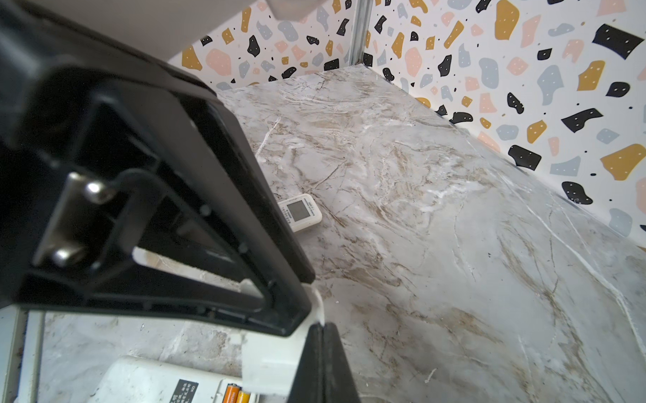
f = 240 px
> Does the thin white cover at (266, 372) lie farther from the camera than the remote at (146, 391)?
no
